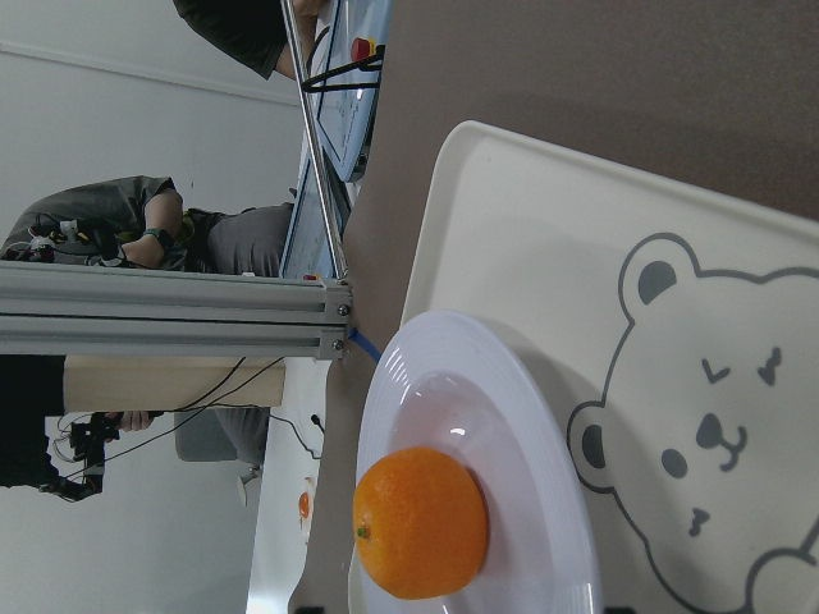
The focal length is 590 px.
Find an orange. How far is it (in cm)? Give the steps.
Position in the image: (419, 508)
Edges: (355, 533), (485, 511)
Size in pixels = sqrt((485 - 355)**2 + (533 - 511)**2) = 132 px
Physical size ~ 6.5 cm
Distance = focal length * physical size / size in pixels = 590 * 6.5 / 132 = 29.1 cm
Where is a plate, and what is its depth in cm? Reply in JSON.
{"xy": [451, 390], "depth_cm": 30.9}
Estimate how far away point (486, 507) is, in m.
0.293
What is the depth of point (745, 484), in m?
0.174
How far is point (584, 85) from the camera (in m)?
0.249
